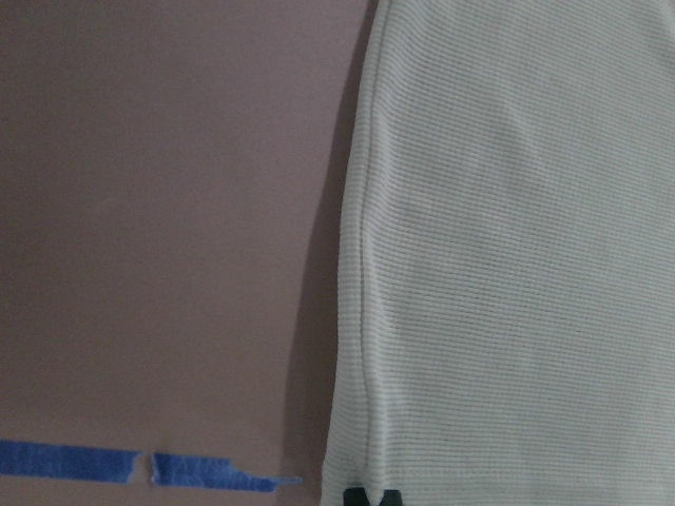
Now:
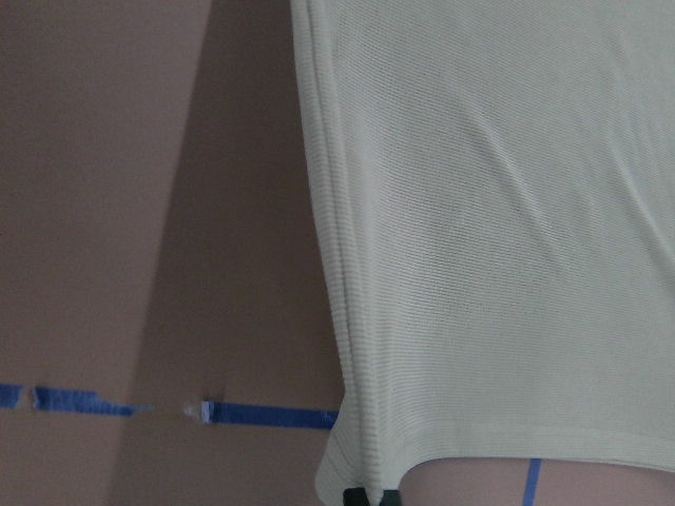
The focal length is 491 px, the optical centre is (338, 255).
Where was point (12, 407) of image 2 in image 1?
[124, 481]
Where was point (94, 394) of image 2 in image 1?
[227, 463]
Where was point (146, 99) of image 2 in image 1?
[295, 67]
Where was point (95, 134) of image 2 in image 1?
[232, 114]
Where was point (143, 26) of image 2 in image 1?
out of view
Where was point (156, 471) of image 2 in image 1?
out of view
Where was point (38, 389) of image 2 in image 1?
[158, 456]
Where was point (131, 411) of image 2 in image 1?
[272, 485]
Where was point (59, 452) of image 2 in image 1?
out of view
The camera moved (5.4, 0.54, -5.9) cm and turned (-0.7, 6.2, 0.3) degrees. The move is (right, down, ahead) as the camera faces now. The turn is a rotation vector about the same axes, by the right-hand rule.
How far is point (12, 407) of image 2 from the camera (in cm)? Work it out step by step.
Match in image 1: (124, 481)
Lens distortion: small
Without the rotation = (124, 481) rotated by (0.7, -6.2, -0.3) degrees = (60, 487)
Shift in y = 487 - 407 = 80 px
Pixels from centre = 487 - 255 = 232 px
Depth = (focal length * move down - pixels from centre * move ahead) / shift = (491 * 0.54 - 232 * (-5.9)) / 80 = (265.14 - (-1368.8)) / 80 = 1633.94 / 80 = 20.4 cm
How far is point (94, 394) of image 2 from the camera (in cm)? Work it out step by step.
Match in image 1: (227, 463)
Lens distortion: small
Without the rotation = (227, 463) rotated by (0.7, -6.2, -0.3) degrees = (171, 463)
Shift in x = 171 - 94 = 77 px
Pixels from centre = 171 - 338 = -167 px
Depth = (focal length * move right - pixels from centre * move ahead) / shift = (491 * 5.4 - (-167) * (-5.9)) / 77 = (2651.4 - 985.3) / 77 = 1666.1 / 77 = 21.6 cm
